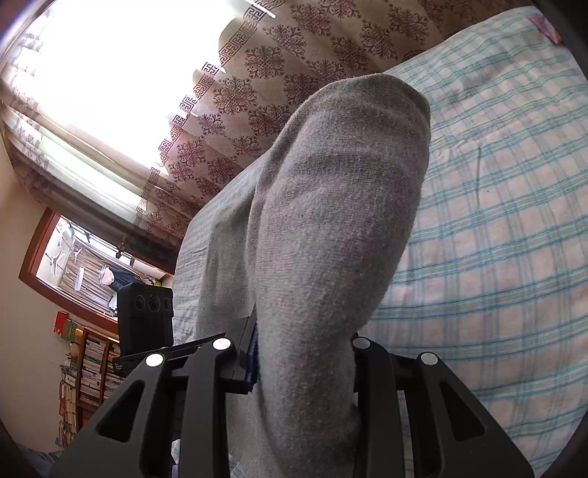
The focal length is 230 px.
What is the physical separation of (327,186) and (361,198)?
0.043 feet

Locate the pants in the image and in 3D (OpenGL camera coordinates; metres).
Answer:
(330,221), at (0.013, 0.007, -0.073)

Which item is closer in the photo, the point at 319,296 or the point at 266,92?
the point at 319,296

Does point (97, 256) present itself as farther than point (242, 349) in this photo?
Yes

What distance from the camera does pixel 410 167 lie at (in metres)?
0.079

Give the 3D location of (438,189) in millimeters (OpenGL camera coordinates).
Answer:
(143, 52, -181)

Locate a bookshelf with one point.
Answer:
[88, 375]

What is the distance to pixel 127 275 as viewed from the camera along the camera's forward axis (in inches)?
159.96

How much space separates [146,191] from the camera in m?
1.066

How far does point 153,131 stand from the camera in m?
0.751

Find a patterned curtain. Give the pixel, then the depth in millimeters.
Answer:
(257,74), 569 millimeters

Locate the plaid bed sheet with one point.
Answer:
[495,239]

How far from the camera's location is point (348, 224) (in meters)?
0.070

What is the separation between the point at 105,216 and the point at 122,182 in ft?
2.397

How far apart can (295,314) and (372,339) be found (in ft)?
0.480

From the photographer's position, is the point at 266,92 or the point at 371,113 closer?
the point at 371,113

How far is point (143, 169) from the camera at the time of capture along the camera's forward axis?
931mm

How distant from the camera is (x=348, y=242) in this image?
0.224ft

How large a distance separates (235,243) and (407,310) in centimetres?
15.9

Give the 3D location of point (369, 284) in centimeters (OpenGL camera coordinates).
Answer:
(2.4, -1.3, -6.7)

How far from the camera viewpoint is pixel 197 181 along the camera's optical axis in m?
0.966
